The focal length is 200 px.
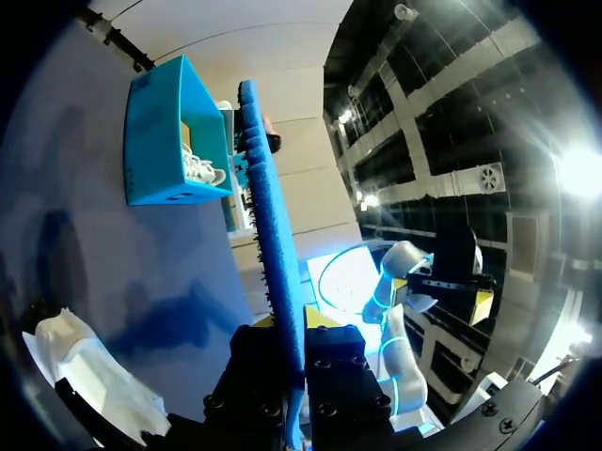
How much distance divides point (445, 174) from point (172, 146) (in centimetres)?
461.2

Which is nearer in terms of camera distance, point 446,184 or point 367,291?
point 367,291

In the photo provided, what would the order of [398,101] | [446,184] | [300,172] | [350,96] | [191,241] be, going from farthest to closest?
[350,96]
[398,101]
[446,184]
[300,172]
[191,241]

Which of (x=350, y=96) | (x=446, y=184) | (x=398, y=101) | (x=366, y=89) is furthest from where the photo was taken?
(x=350, y=96)

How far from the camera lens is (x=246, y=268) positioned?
2.202 metres

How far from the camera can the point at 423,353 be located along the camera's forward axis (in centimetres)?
443.9

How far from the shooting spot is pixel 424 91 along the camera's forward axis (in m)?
2.816

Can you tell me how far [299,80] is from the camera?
6.316 ft

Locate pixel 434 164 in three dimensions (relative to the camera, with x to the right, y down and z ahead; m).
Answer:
(2.987, -1.448, 3.489)

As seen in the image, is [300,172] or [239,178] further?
[300,172]

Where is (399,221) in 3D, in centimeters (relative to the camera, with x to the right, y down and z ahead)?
(280.5, -25.3, 507.3)

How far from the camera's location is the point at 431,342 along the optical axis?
4.175 meters

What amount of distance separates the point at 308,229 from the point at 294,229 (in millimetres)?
161

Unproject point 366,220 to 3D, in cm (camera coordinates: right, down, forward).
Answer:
(218.6, -32.4, 620.7)

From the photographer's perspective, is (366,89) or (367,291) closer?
(367,291)

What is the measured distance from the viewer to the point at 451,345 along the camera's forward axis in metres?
3.454

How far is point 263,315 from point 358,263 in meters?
1.201

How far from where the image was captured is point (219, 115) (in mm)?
572

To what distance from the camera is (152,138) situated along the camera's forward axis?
254 mm

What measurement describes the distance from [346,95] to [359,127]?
136.7cm

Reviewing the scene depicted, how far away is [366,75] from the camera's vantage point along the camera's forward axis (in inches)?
161.60

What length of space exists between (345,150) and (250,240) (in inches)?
210.54

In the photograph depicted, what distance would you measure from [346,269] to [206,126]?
5.498 feet
